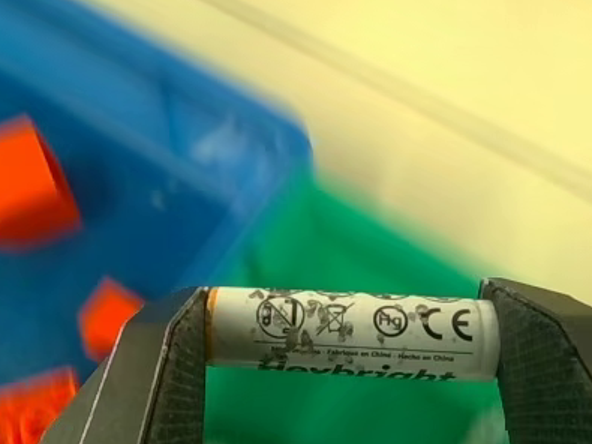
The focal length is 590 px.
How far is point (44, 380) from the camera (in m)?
0.210
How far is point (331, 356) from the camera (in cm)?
9.5
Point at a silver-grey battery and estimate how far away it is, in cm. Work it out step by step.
Position in the image: (348, 333)
Edges: (207, 326), (498, 341)
Size in pixels = sqrt((498 - 207)^2 + (341 - 326)^2) = 291 px
Actual size: about 4.7 cm
Depth = focal length * actual size / size in pixels = 590 * 4.7 / 291 = 9.5 cm
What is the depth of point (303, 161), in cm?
18.9
